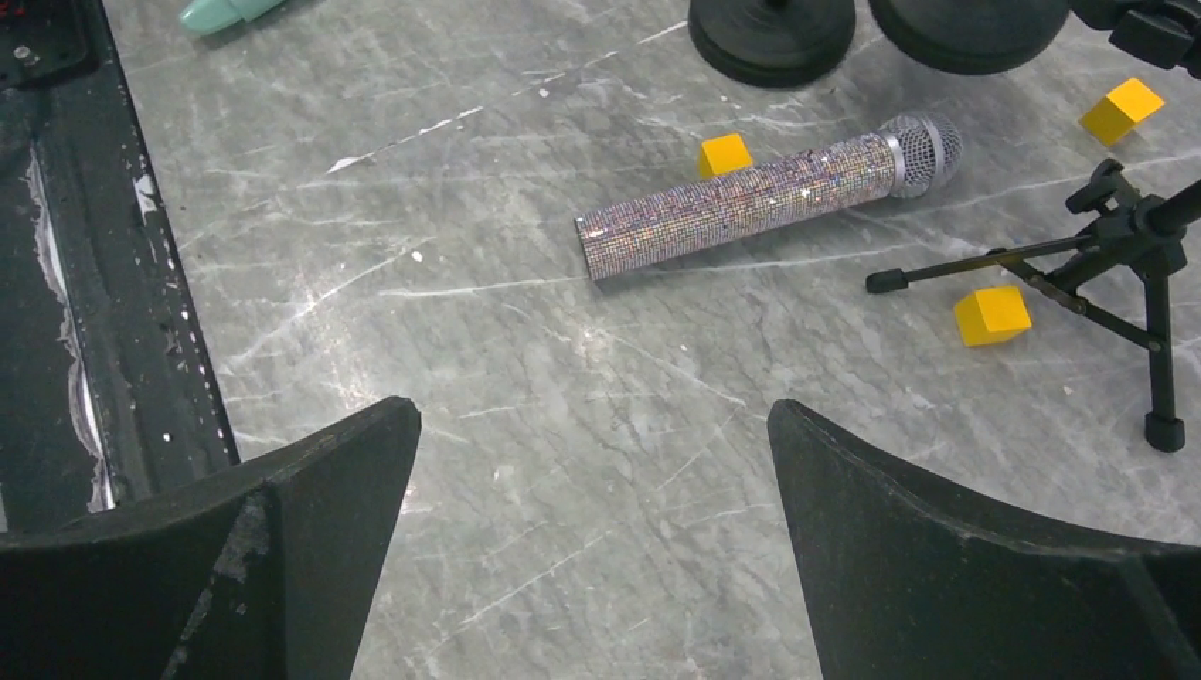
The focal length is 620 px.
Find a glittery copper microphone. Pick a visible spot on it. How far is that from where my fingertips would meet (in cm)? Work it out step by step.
Where the fingertips would meet: pixel (587, 414), depth ≈ 14.9 cm
Glittery copper microphone: pixel (898, 162), depth ≈ 34.9 cm
Forward = object depth - fingertip depth = 34.9 - 14.9 = 20.0 cm
Right of the fingertips ≈ 17.0 cm
Down from the fingertips ≈ -11.9 cm
Straight-line distance = sqrt(forward^2 + right^2 + down^2) = sqrt(20.0^2 + 17.0^2 + (-11.9)^2) = 28.8 cm
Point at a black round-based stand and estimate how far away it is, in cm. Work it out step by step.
Location: (773, 43)
Opposite edges: (694, 44), (850, 44)
Size in the image = 850 - 694 = 156 px
Actual size ≈ 10.5 cm
Depth = focal length * actual size / size in the image = 620 * 10.5 / 156 = 41.7 cm
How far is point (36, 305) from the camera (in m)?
0.37
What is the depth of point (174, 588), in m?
0.07
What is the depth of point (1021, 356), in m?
0.35
